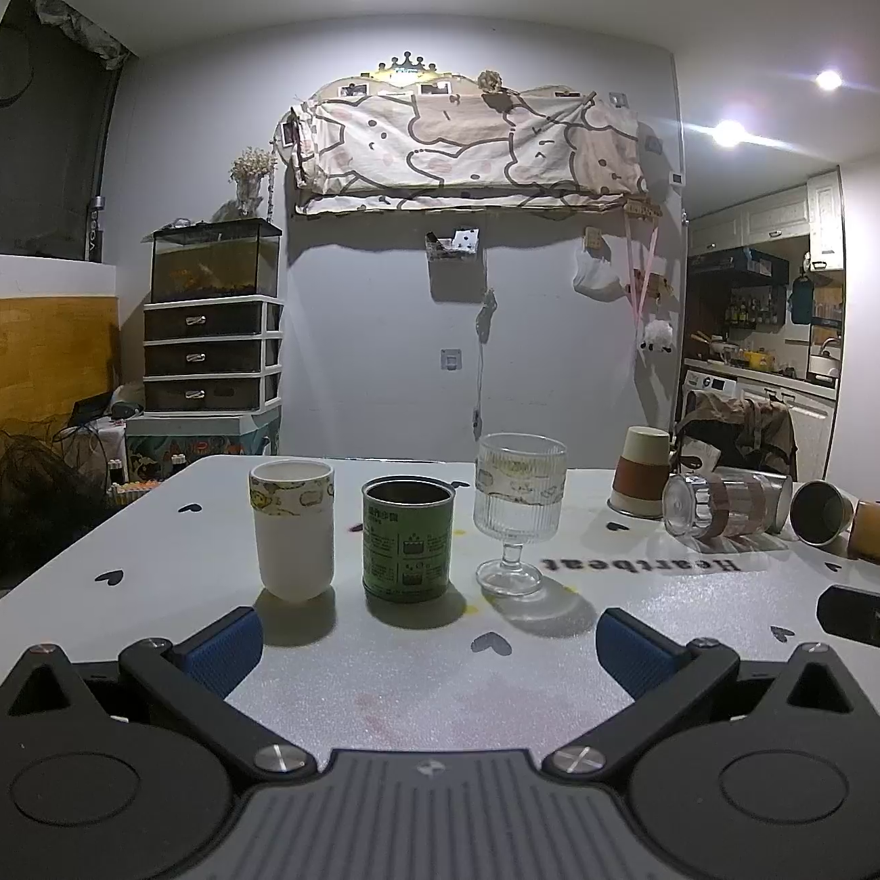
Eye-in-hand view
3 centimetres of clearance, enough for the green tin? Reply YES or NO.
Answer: NO.
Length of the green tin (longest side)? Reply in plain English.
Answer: A ruler laid along the green tin would read about 10.8 centimetres.
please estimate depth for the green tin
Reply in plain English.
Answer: The green tin lies at roughly 37.9 centimetres from the camera.
